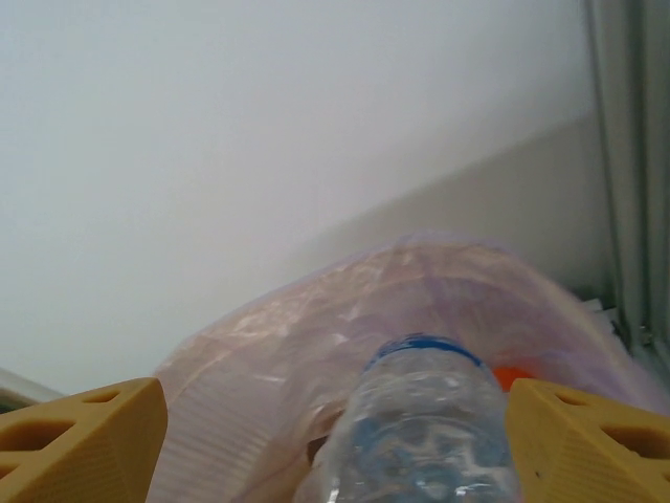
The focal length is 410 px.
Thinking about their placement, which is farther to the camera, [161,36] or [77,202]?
[77,202]

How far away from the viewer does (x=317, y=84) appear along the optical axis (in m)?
0.324

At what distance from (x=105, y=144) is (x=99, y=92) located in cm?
5.1

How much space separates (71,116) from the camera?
348 millimetres

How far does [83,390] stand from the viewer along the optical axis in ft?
2.478

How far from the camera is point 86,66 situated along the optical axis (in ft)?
1.037

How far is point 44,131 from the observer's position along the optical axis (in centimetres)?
35.9

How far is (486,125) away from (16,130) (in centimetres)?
40.7

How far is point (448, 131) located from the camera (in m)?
0.350

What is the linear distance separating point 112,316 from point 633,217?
0.609 metres

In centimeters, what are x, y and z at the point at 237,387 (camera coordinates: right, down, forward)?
(-6.2, 9.0, 26.8)

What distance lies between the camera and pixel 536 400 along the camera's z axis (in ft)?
0.265

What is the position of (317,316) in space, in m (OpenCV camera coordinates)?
(-0.008, 0.038, 0.232)

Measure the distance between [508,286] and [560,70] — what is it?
23.5 cm

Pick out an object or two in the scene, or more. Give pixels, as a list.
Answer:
- clear bottle [424, 441]

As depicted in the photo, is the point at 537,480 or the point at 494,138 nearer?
the point at 537,480

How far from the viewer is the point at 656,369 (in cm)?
40.2

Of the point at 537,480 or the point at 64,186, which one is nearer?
the point at 537,480
